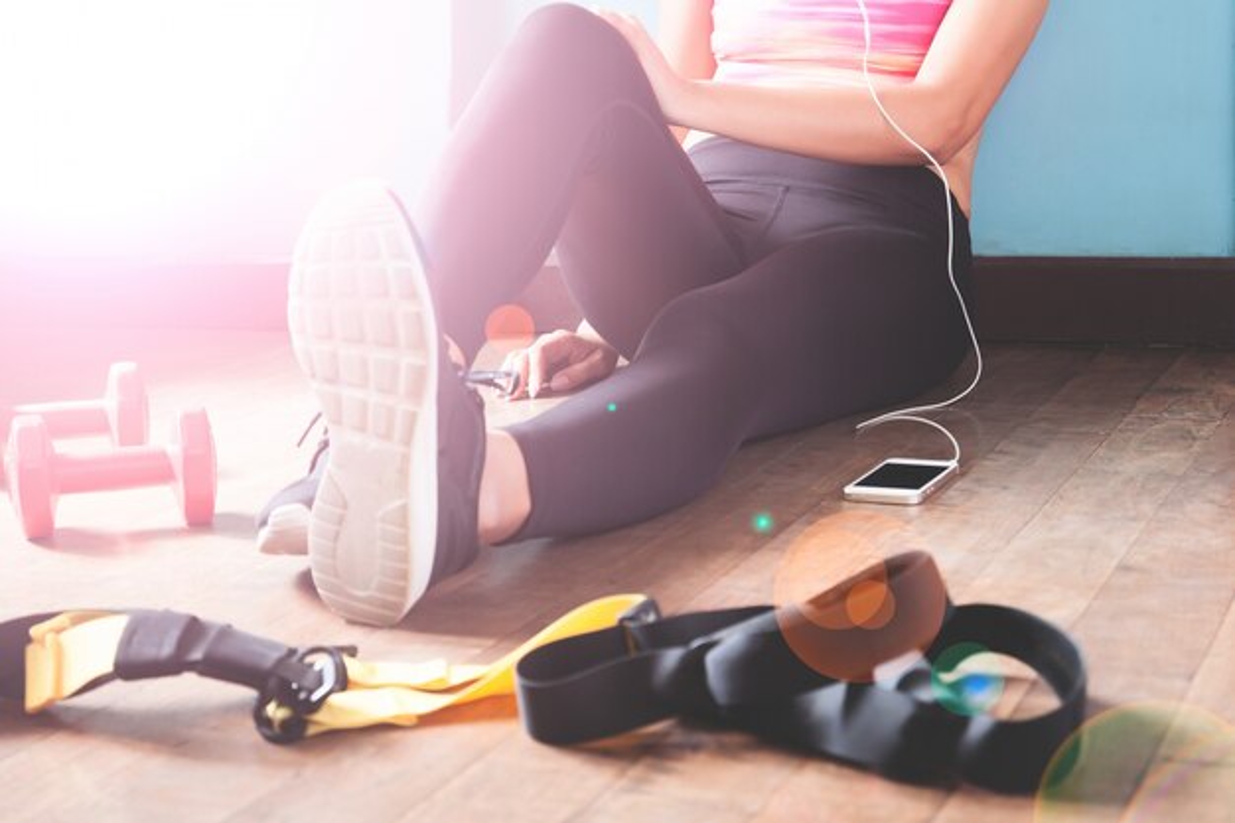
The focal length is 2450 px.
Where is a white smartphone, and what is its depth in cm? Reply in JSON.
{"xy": [902, 480], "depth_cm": 193.2}
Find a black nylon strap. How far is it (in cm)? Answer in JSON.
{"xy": [801, 695], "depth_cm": 135.7}
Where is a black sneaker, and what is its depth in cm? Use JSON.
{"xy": [383, 411], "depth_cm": 151.2}
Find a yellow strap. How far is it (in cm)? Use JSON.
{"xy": [352, 707], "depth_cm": 140.2}
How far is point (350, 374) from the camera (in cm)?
152.0
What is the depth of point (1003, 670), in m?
1.450
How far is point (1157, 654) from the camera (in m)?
1.478
